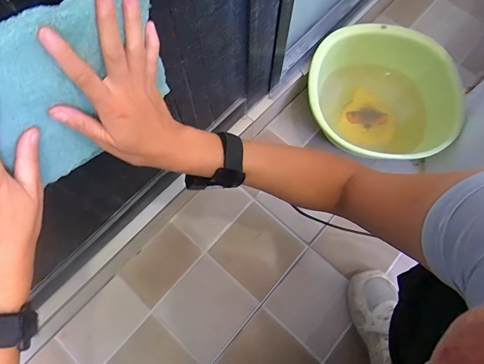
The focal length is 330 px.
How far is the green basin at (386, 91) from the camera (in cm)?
70.7
